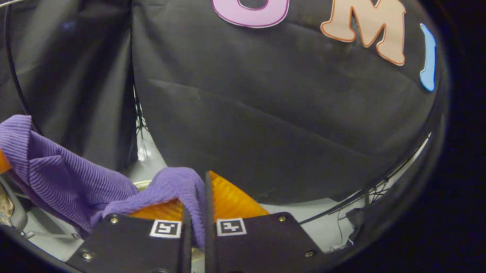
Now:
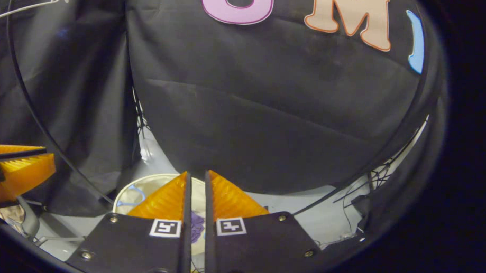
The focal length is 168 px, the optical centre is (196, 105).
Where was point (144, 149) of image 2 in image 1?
[142, 150]
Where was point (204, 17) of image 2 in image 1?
[214, 17]
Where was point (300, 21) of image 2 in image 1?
[316, 28]
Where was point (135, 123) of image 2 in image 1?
[133, 123]
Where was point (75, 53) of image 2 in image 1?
[76, 47]
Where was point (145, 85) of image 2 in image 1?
[146, 85]
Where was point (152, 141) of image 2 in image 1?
[150, 142]
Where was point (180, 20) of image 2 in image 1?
[188, 19]
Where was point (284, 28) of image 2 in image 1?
[297, 34]
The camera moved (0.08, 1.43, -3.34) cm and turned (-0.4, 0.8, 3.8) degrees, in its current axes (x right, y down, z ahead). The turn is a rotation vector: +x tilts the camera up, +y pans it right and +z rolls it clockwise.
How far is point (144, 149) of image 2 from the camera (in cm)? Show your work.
Match in image 1: (142, 150)
Lens distortion: too large to triangulate
Depth ≈ 115.4 cm
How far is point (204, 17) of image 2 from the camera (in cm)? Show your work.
Match in image 1: (214, 17)
Lens distortion: too large to triangulate
Depth ≈ 50.3 cm
